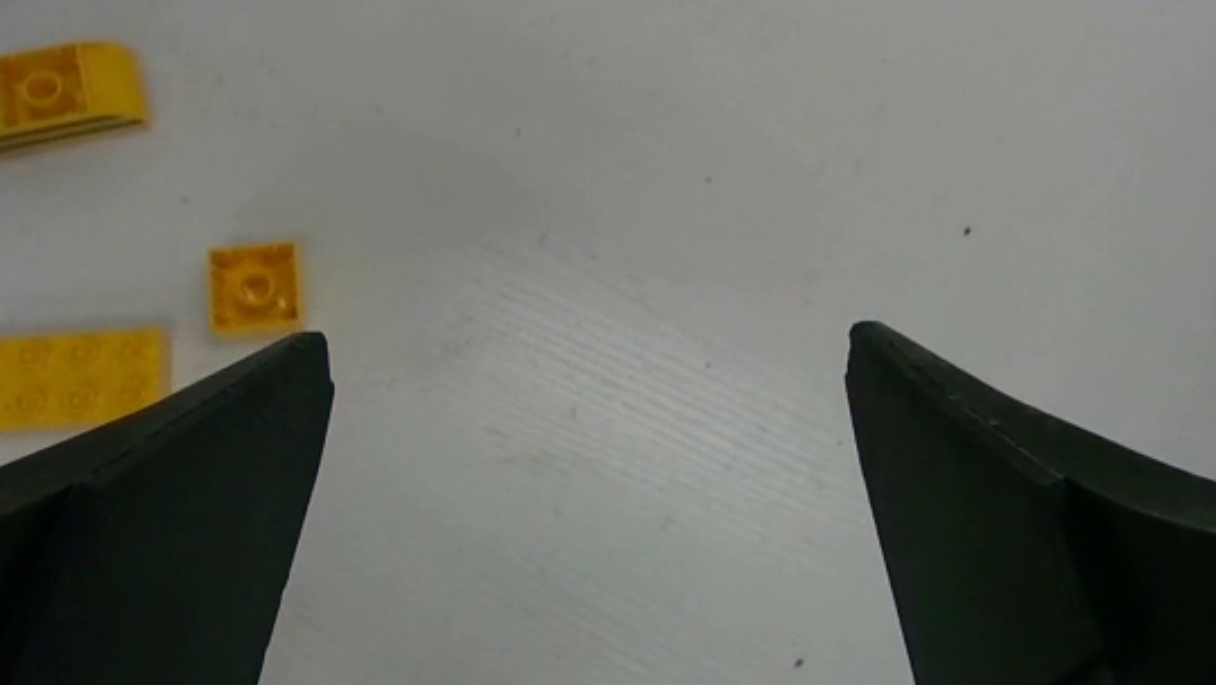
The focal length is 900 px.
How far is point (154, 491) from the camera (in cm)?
9.3
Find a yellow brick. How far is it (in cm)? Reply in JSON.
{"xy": [59, 380], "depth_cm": 30.7}
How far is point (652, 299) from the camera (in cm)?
38.0
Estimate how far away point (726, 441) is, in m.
0.37
